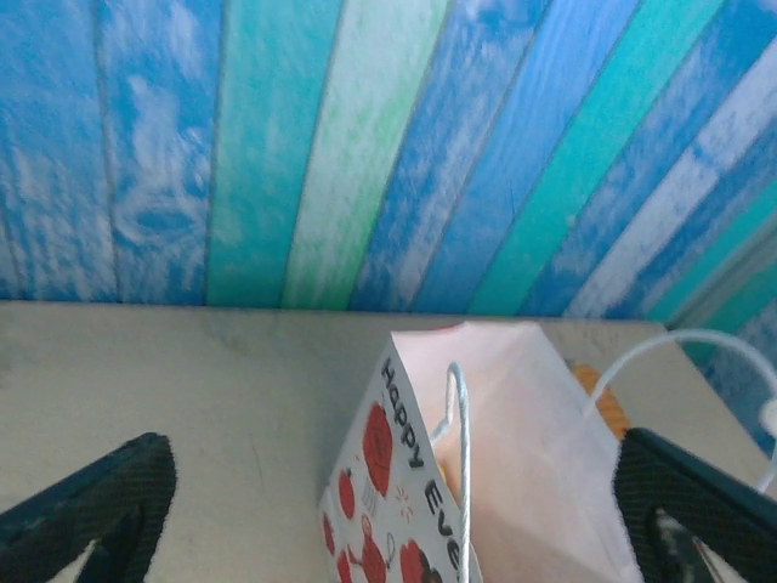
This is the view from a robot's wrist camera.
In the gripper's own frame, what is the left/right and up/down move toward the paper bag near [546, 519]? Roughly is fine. 101 millimetres right / 200 millimetres down
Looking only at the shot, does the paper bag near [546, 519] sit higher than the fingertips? No
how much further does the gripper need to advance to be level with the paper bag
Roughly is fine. Approx. 138 millimetres
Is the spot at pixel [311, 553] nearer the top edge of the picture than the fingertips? No
